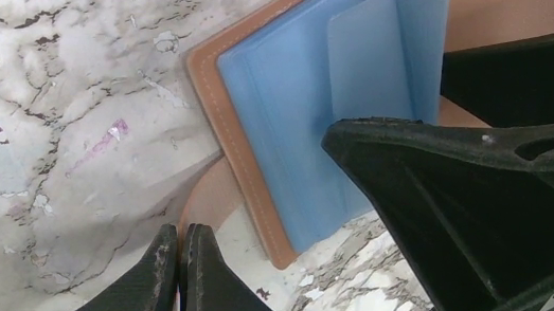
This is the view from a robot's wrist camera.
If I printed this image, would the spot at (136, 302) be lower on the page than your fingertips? yes
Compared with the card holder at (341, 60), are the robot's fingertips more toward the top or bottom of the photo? bottom
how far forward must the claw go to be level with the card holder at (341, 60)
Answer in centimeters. 6.5 cm
